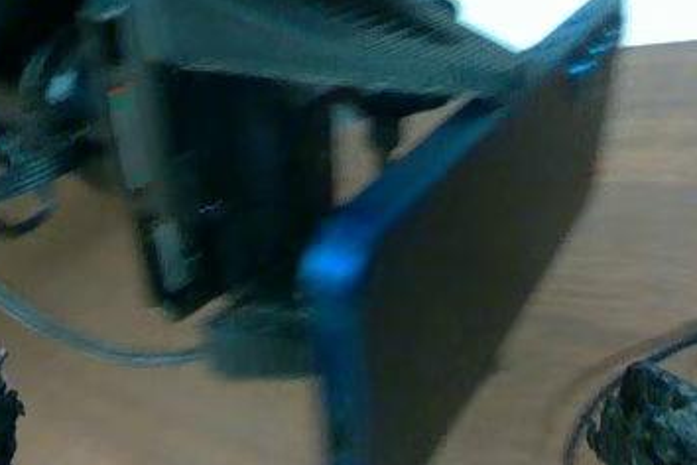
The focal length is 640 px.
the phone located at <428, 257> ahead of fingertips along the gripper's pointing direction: 2.2 centimeters.
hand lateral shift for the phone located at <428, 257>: Right by 2.0 centimeters.
